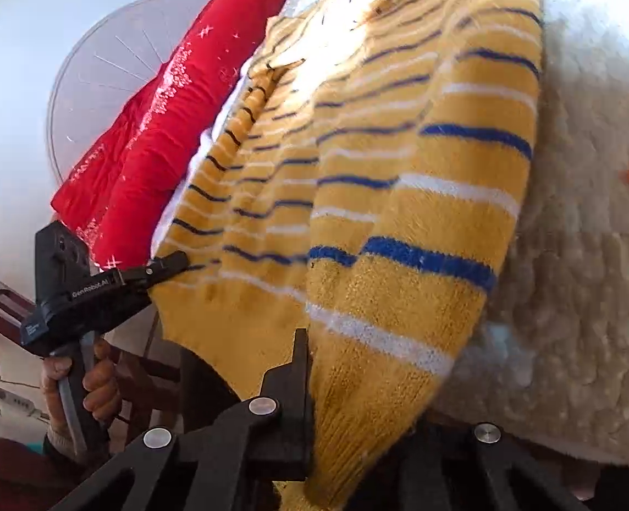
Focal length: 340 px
Query: Compared to the spot at [49, 400], how much farther from the lens is the spot at [210, 15], in millimeters? Tell me briefly.
Result: Approximately 411 mm.
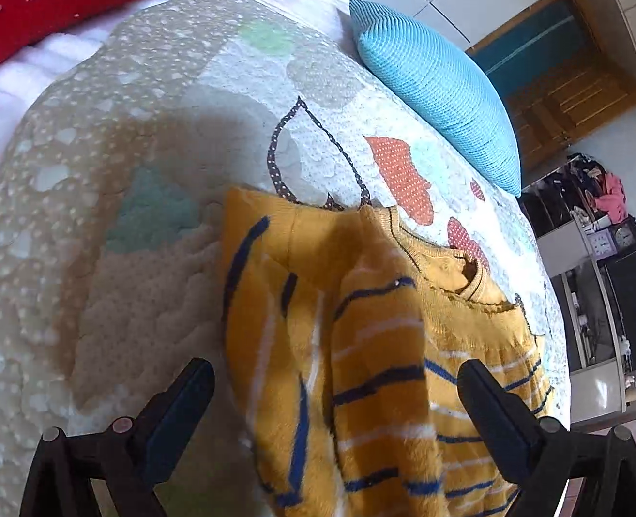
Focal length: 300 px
Query: Compared to the spot at [280, 159], how much farther from the lens is the spot at [514, 112], in millimeters? Tell me briefly.
Result: Approximately 2034 mm.
